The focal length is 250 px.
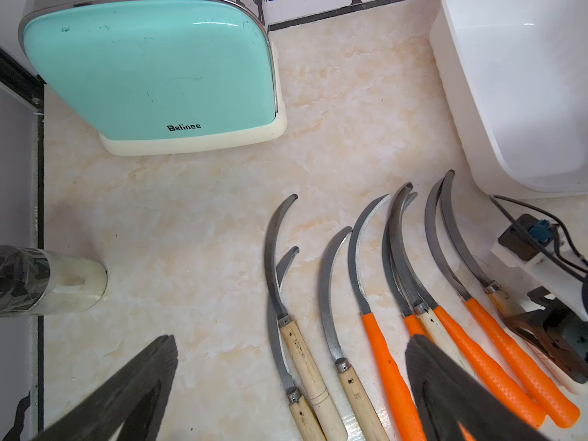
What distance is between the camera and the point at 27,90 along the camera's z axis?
415 mm

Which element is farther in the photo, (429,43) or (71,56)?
(429,43)

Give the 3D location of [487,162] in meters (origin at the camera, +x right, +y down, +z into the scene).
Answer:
(0.264, -0.074, 0.340)

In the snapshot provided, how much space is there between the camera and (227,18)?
22.1 cm

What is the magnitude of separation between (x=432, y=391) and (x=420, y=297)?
27.8 centimetres

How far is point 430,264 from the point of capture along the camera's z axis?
1.140 ft

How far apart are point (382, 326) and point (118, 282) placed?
0.352 meters

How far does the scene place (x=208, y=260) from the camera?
0.339m

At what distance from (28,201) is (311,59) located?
0.527 m

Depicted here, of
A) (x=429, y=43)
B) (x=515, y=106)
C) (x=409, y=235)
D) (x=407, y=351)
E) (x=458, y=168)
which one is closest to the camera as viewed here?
(x=407, y=351)

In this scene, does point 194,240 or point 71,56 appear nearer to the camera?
point 71,56

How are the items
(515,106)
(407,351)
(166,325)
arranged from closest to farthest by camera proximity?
(407,351)
(166,325)
(515,106)

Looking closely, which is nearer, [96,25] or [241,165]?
[96,25]

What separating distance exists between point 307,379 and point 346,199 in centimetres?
22.4

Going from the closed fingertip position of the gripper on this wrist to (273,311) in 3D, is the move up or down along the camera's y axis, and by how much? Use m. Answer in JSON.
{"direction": "down", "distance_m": 0.062}

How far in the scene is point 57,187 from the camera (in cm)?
36.0

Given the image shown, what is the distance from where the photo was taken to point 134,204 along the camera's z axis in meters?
0.357

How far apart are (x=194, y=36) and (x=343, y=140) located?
0.810 ft

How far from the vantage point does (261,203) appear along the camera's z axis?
0.363 meters

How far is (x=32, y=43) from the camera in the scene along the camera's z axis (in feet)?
0.695

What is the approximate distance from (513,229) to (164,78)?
0.396 meters

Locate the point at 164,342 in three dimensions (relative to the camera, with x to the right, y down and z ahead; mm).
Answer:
(-50, 44, 96)

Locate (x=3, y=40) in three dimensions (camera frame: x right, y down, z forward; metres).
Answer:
(-0.469, -0.271, 0.374)

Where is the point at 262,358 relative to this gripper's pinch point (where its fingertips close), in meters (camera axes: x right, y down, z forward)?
(-0.037, 0.112, 0.213)

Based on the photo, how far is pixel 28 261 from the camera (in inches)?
9.03

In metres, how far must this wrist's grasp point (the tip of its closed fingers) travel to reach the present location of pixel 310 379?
0.225

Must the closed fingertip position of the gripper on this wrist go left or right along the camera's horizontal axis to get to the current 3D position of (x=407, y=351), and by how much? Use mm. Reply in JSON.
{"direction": "right", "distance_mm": 46}
